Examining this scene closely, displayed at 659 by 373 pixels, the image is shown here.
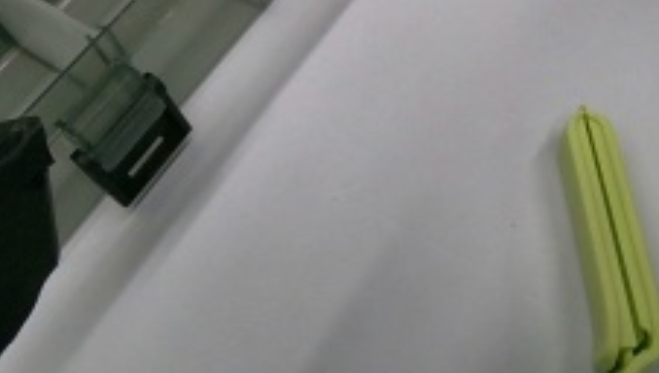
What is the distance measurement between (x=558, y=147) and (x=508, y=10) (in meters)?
0.045

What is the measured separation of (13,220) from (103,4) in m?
0.141

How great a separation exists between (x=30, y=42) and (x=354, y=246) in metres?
0.111

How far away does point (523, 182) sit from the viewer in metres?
0.152

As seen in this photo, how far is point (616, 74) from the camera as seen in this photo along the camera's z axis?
0.529 ft

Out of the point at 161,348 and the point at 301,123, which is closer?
the point at 161,348

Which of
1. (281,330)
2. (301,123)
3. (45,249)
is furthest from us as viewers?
(301,123)

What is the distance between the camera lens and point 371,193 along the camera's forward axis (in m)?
0.156

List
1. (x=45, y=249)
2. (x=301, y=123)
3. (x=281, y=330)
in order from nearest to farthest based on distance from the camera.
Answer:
(x=45, y=249)
(x=281, y=330)
(x=301, y=123)

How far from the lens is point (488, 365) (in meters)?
0.136

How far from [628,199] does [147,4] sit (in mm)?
116

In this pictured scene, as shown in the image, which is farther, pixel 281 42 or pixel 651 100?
pixel 281 42

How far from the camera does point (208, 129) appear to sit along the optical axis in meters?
0.171

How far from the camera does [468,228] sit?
0.149 m

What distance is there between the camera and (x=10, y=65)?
19.0 centimetres

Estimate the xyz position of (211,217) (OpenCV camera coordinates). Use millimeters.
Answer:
(-30, 7, 160)

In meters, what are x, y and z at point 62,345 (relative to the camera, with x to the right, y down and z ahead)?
(-0.063, 0.037, 0.151)

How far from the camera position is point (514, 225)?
14.8 cm

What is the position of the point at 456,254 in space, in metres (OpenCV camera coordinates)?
(0.029, 0.015, 0.147)

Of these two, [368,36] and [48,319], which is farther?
[368,36]

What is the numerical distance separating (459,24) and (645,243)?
0.074 m

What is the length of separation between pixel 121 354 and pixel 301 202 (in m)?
0.055

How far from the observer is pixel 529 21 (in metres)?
0.172
